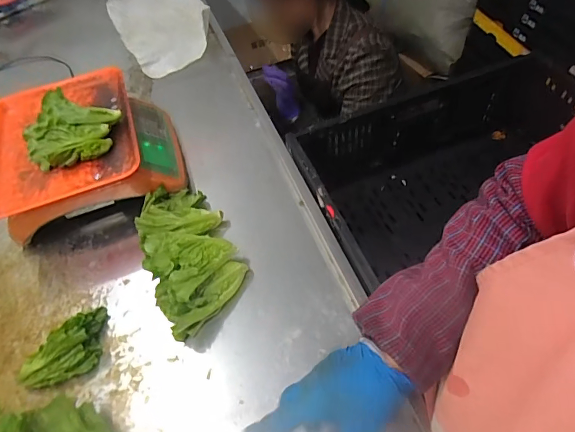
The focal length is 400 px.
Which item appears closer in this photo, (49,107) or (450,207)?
(49,107)

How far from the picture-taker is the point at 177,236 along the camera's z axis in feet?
2.132

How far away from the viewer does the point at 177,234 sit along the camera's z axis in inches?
25.71

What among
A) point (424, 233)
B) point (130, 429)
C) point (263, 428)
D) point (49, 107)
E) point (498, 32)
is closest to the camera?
point (263, 428)

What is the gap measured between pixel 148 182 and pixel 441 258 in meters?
0.498

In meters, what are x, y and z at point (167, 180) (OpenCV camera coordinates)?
(-0.206, -0.063, 0.706)

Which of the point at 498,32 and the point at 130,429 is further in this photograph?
the point at 498,32

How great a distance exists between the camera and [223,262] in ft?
2.004

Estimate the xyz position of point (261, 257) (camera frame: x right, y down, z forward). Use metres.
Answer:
(-0.041, 0.068, 0.670)

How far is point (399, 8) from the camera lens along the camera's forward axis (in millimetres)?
1225

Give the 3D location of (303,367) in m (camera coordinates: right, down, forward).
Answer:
(0.023, 0.204, 0.554)

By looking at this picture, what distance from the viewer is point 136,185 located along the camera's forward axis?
685 millimetres

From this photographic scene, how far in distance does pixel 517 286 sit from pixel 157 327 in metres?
0.513

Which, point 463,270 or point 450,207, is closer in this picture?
point 463,270

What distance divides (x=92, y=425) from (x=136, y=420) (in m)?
0.063

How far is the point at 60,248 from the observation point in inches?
28.18

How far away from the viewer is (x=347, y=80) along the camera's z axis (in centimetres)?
98.5

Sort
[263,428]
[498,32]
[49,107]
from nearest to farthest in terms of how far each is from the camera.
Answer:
[263,428]
[49,107]
[498,32]

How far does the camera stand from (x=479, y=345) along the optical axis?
0.876 feet

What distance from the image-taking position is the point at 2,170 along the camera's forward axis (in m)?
0.672

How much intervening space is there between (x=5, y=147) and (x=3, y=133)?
43 millimetres

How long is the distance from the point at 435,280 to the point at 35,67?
109.5cm

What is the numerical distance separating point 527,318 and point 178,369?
482 millimetres
